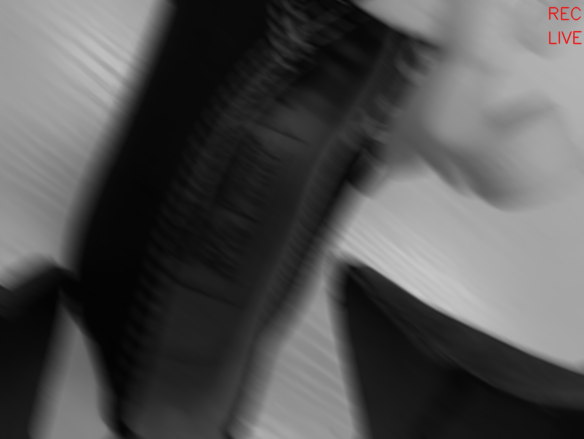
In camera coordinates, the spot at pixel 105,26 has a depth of 16.4 cm.
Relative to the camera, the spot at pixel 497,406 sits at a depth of 6.9 cm.
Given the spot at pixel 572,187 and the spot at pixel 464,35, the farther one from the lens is the spot at pixel 572,187.
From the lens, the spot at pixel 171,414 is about 11.5 cm away.
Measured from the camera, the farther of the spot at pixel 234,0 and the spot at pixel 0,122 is the spot at pixel 0,122.
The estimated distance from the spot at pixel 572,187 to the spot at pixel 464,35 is 12.9 cm.
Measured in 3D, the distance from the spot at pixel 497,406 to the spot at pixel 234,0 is 8.9 cm.
